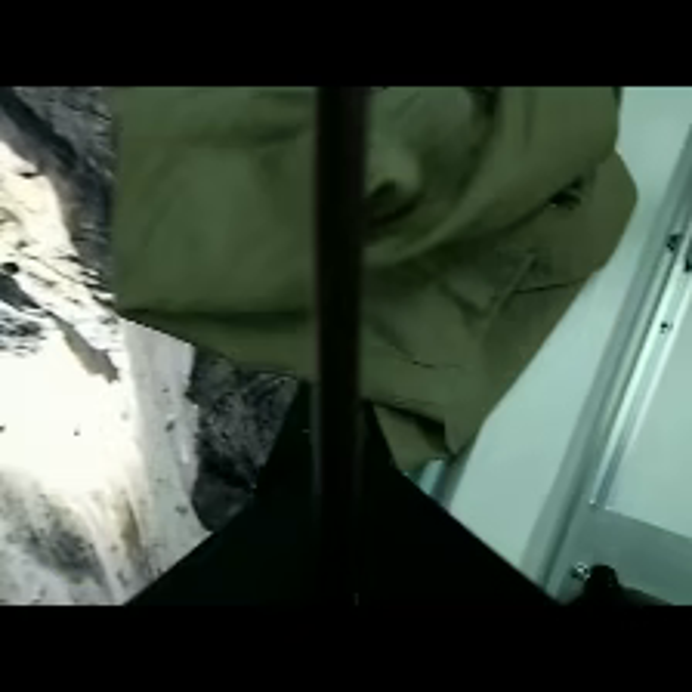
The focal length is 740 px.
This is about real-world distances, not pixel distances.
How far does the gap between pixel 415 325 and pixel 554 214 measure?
9.2 centimetres

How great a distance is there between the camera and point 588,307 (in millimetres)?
445

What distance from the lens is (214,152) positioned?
0.362 meters

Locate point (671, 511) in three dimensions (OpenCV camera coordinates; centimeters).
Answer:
(22.2, 9.8, 47.2)

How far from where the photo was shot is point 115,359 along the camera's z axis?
370 millimetres

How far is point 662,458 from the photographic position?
46.8 cm

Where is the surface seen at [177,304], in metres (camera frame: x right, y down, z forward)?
(-0.071, -0.026, 0.360)

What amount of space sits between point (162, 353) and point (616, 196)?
265 millimetres

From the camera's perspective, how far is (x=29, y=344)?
0.363m

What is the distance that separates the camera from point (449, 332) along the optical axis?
1.340 feet

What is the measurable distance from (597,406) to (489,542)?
0.106 meters

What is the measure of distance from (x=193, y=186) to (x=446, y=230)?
124 millimetres

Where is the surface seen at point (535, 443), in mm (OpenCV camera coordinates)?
(126, 51, 439)

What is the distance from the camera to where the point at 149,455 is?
374mm

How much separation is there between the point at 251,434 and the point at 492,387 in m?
0.140

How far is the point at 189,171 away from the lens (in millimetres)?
361

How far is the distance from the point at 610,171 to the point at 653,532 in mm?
224

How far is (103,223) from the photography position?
1.195 feet
